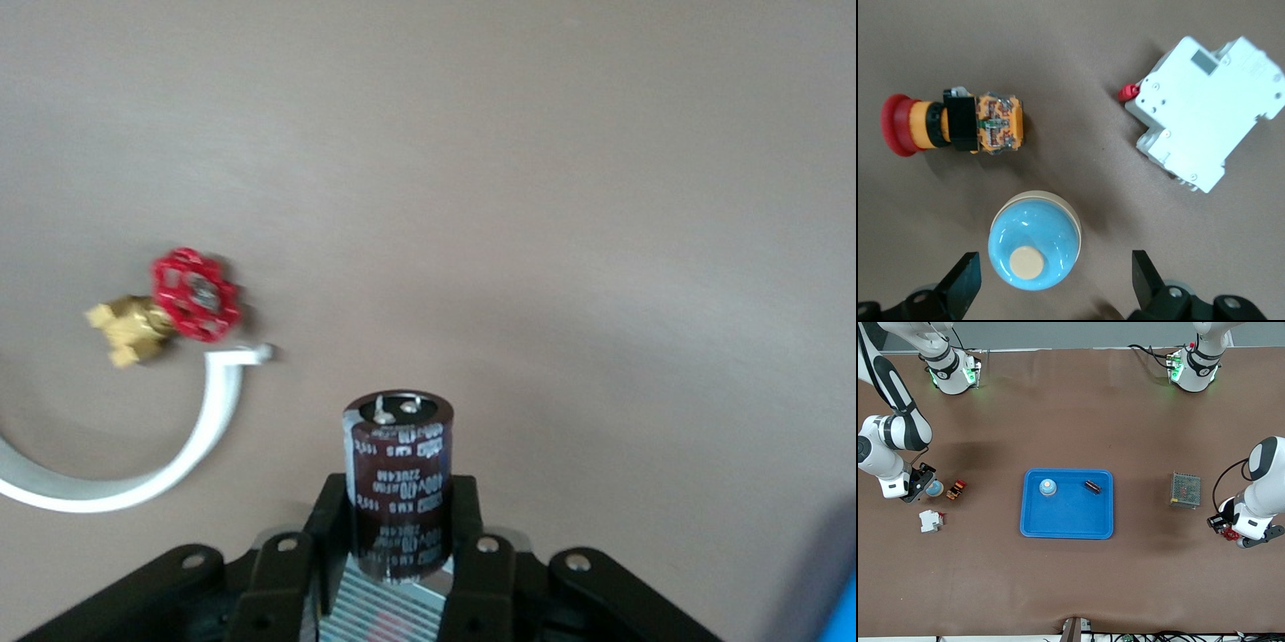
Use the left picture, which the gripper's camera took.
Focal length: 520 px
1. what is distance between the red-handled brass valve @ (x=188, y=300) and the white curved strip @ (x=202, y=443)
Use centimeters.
The distance is about 8.3 cm.
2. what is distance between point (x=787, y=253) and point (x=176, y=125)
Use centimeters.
The distance is about 35.8 cm.
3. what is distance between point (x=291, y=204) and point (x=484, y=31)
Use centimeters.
The distance is about 14.2 cm.
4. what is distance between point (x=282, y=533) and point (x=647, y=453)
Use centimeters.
The distance is about 26.2 cm.
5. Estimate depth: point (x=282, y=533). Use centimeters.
That's 12.1 cm.
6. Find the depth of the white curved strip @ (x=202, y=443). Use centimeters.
28.4 cm or so.
